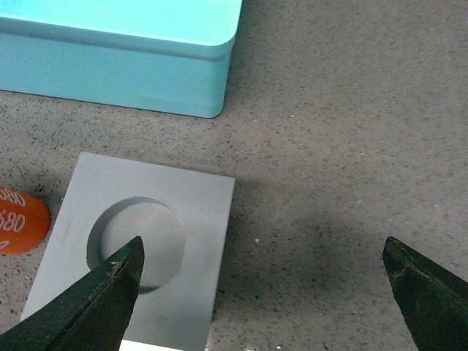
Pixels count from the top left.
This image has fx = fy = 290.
If I wanted my jaws lined up with the round-recess cube at pixel (162, 241), how far would I slide sideways? I need it in millimetres.
47 mm to the left

If we only count the gripper's forward direction, how far is the round-recess cube at pixel (162, 241) from the fingertips? I need it in millimetres.
44 mm

